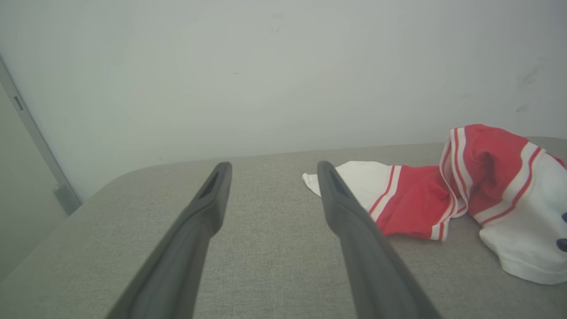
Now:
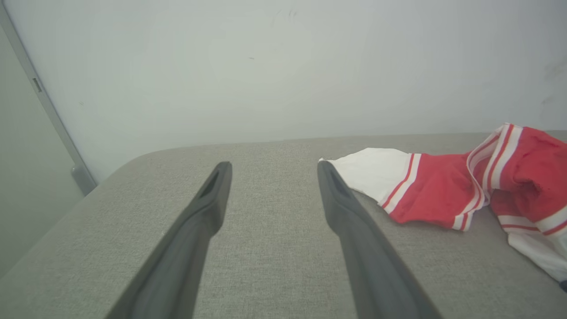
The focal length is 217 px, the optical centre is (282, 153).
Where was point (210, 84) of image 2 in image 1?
[196, 100]
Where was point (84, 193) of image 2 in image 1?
[67, 213]
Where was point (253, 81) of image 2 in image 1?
[238, 96]
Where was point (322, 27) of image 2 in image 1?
[304, 44]
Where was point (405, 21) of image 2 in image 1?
[384, 36]
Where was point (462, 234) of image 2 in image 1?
[441, 246]
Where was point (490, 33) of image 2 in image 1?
[465, 46]
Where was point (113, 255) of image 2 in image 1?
[93, 281]
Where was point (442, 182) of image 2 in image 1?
[420, 195]
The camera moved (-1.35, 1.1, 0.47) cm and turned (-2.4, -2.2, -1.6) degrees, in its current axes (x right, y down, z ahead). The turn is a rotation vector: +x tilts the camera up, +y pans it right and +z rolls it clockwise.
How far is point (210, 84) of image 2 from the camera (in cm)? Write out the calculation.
Same point in image 1: (196, 100)
Lens distortion: small
Without the rotation = (196, 100) rotated by (2.4, 2.2, 1.6) degrees = (206, 89)
Shift in y = 89 - 84 = 5 px, too small to triangulate
Depth ≈ 57.8 cm
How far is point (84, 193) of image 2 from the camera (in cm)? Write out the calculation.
Same point in image 1: (67, 213)
Lens distortion: too large to triangulate
Depth ≈ 70.8 cm
